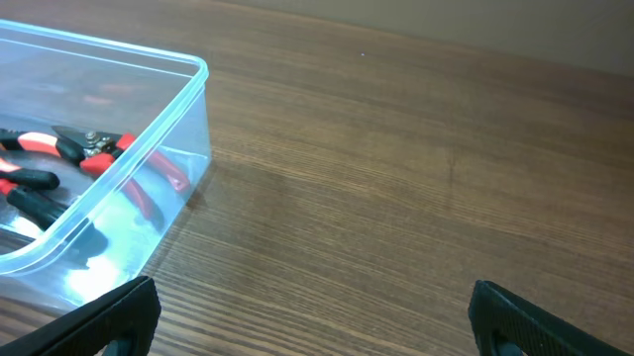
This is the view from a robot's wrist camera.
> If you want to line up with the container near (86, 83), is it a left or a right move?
left
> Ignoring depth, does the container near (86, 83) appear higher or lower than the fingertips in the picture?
higher
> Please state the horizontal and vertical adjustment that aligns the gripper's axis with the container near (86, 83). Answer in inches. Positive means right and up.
[-8.0, 1.2]
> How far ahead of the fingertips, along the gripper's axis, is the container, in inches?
8.6
